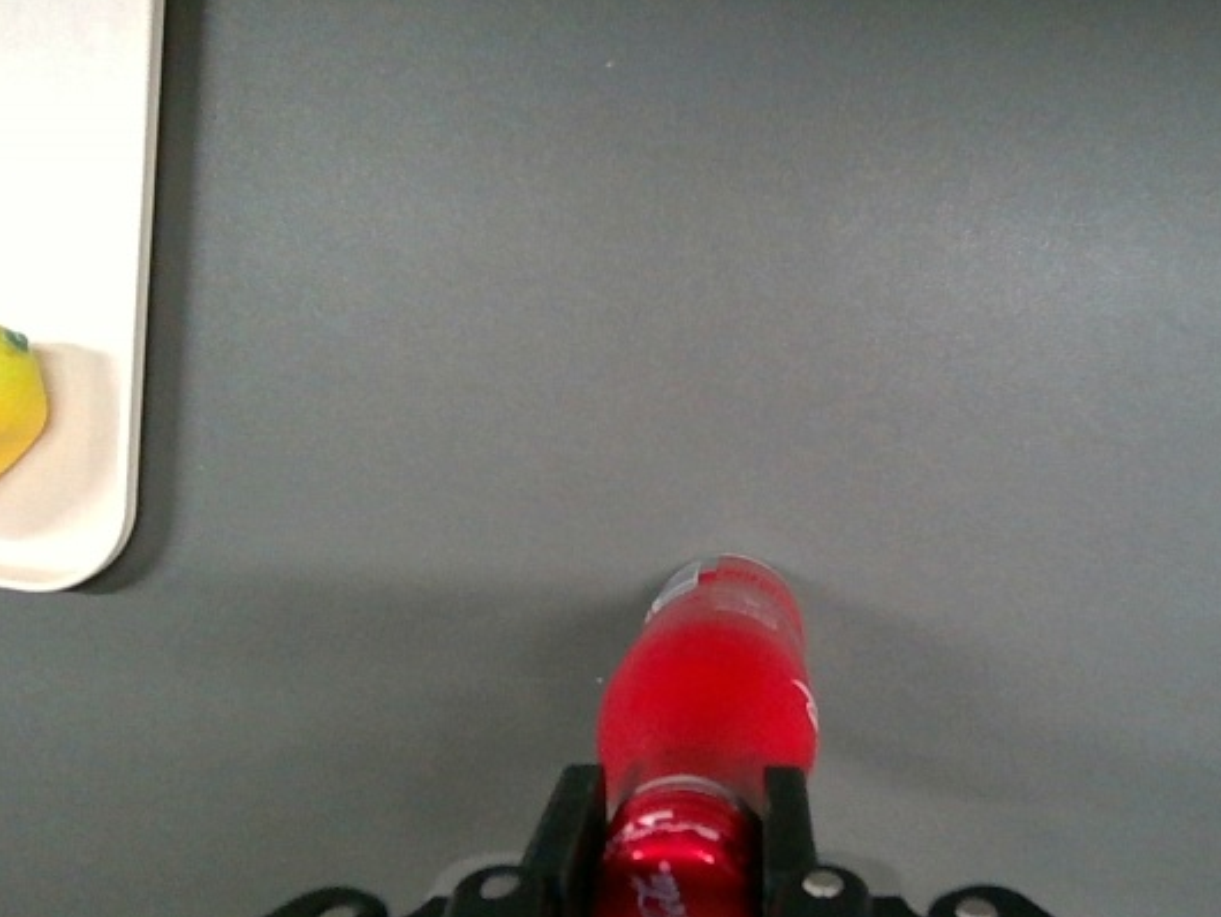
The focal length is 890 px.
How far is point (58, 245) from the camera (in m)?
0.30
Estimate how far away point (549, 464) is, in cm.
30.8
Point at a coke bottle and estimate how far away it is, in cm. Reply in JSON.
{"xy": [708, 703], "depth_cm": 17.1}
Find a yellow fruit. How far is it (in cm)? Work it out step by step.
Location: (12, 392)
Endpoints: (13, 332), (13, 464)
Span in the image = 464 − 332 = 132 px
Real span ≈ 4.5 cm
Distance = focal length × real span ÷ span in the image = 890 × 4.5 ÷ 132 = 30.3 cm
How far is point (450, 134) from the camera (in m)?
0.30
